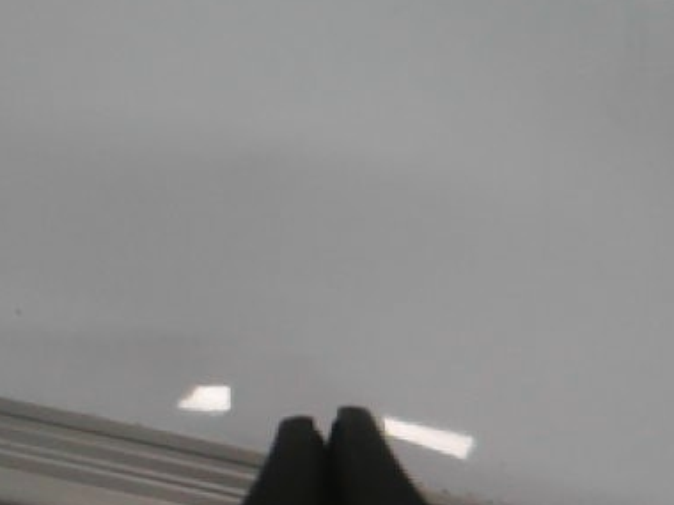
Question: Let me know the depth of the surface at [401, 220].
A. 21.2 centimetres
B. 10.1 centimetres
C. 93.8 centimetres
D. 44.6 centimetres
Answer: A

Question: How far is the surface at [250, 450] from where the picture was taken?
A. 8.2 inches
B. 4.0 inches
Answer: A

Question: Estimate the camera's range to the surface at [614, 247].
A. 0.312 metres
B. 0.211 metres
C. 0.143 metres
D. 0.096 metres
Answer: B

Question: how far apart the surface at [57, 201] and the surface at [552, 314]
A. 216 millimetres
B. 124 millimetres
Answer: B

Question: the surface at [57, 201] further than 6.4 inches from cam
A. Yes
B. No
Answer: A

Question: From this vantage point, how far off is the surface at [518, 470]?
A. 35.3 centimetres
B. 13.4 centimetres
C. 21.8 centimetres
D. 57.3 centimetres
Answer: C

